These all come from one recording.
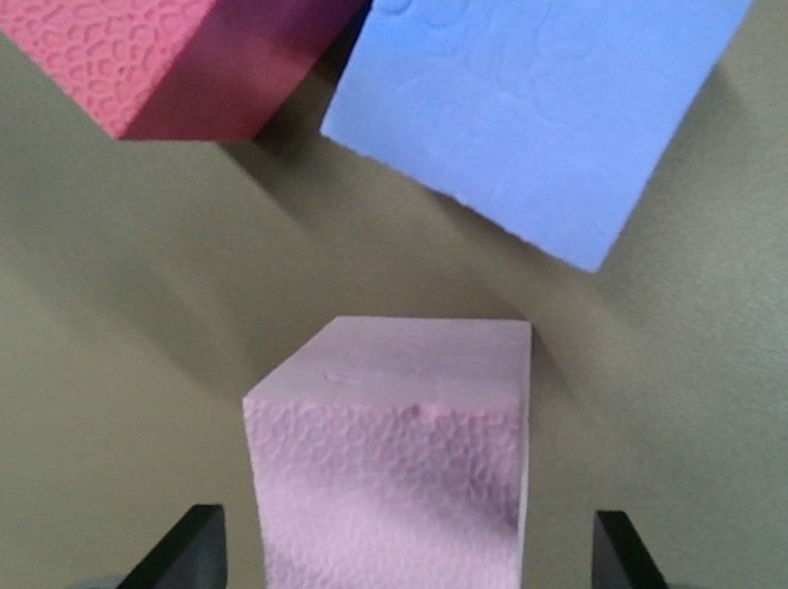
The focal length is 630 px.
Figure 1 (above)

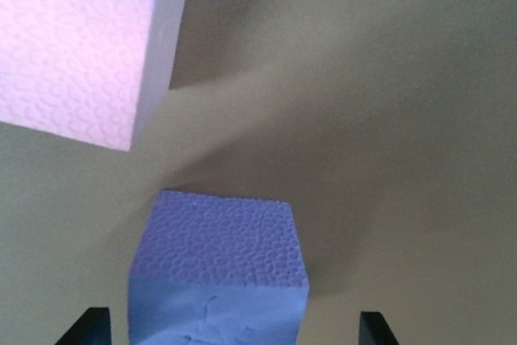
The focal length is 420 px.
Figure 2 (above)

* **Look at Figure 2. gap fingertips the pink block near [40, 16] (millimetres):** 126
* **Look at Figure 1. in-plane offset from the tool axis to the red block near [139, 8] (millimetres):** left by 48 and up by 122
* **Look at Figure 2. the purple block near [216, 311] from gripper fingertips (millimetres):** 27
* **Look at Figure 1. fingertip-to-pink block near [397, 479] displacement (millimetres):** left by 1, up by 28 and back by 28
